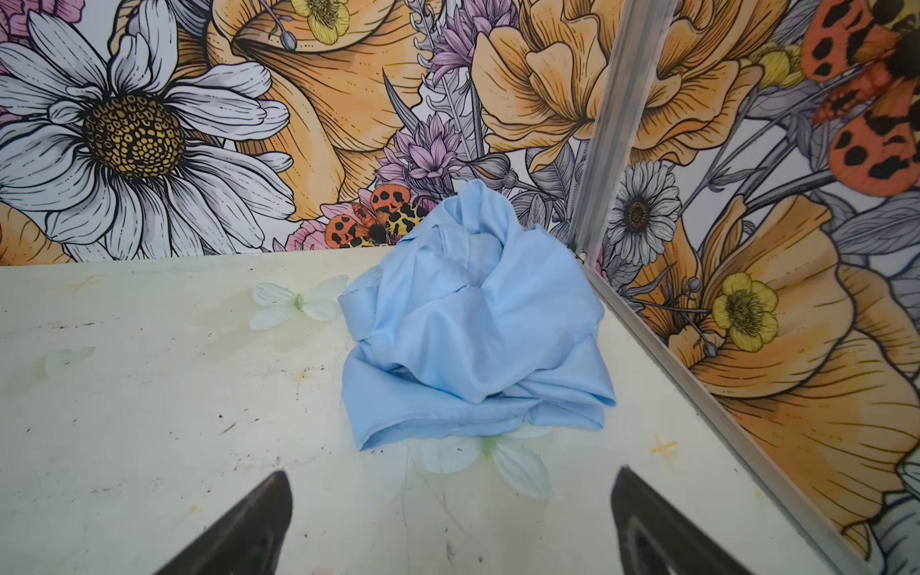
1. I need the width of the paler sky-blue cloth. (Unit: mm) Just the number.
211
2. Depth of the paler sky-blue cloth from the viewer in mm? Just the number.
221
